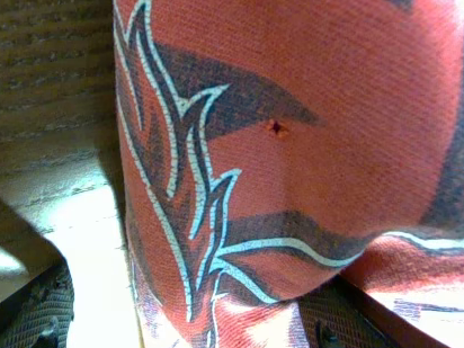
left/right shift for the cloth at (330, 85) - Right: 0.024 m.
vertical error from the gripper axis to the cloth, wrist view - Up: 0.056 m.
